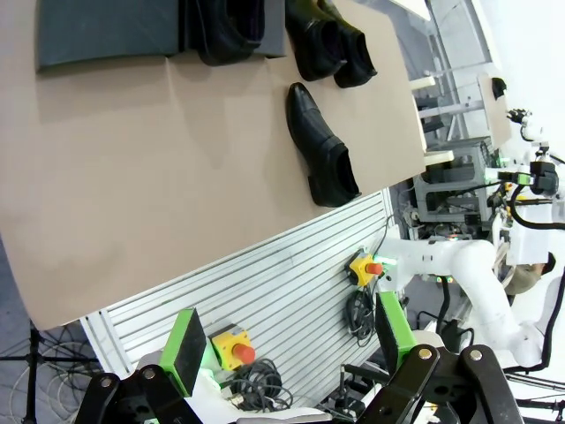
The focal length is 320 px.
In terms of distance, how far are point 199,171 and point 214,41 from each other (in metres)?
0.216

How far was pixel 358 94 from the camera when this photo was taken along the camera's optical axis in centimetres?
82.2

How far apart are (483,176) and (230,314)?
7.651 ft

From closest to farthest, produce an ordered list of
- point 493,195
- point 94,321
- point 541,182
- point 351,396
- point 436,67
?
point 94,321, point 541,182, point 351,396, point 493,195, point 436,67

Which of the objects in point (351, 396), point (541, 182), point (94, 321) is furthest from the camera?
point (351, 396)

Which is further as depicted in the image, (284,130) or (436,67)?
(436,67)

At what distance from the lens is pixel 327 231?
932mm

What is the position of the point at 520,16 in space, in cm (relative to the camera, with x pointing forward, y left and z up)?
(249.0, -278.6, 237.5)

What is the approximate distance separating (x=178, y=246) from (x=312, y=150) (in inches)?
12.77

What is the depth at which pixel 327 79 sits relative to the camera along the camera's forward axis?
28.99 inches

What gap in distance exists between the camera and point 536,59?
2.533 m

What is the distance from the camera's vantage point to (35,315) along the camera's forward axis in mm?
340

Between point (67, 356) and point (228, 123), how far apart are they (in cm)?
117.6

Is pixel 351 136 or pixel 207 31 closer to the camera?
pixel 207 31

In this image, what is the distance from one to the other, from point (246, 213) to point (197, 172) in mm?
121

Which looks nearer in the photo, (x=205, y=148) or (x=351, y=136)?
(x=205, y=148)

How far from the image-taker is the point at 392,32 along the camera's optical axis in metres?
0.981

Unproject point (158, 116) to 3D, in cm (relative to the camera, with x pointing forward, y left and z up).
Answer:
(47.1, 20.4, 16.2)

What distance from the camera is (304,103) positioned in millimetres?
631

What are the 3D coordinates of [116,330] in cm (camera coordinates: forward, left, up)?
(54.3, 33.1, -22.4)

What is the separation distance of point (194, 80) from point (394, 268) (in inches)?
32.93

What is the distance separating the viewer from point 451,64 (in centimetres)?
343.8

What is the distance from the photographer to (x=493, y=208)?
7.508 ft
